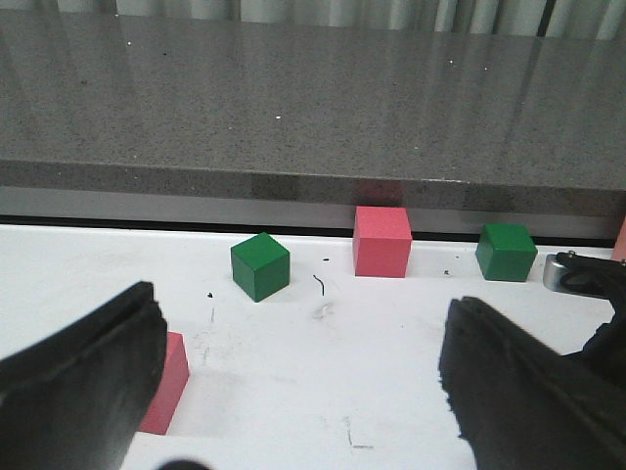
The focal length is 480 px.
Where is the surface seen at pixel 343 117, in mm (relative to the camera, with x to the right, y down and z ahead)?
(43, -139, 695)

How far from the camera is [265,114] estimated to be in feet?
2.28

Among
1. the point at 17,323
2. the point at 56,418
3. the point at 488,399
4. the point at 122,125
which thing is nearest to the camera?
the point at 56,418

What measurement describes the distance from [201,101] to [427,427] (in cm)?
53.7

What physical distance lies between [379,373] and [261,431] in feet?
0.40

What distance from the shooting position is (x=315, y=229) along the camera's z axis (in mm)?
622

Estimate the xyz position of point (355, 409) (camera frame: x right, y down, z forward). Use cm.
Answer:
(3.7, 17.4, 42.8)

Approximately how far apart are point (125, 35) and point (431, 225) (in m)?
0.73

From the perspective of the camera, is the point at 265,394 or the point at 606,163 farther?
the point at 606,163

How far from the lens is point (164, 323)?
10.9 cm

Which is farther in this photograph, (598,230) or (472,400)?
(598,230)

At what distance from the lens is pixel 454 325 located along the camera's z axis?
0.11m

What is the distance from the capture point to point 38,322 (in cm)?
49.4

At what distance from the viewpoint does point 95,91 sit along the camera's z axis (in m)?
0.73

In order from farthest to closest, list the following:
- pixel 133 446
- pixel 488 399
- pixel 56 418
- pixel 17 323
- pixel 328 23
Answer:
1. pixel 328 23
2. pixel 17 323
3. pixel 133 446
4. pixel 488 399
5. pixel 56 418

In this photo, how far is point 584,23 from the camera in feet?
3.55

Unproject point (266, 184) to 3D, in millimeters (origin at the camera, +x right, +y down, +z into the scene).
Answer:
(-57, -35, 578)

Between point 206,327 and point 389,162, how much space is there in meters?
0.29

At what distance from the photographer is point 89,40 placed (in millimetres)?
928

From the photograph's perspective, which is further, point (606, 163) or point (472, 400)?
point (606, 163)

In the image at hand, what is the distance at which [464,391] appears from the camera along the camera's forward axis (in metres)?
0.10

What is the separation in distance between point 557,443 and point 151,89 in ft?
2.52

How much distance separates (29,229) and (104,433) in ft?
2.02
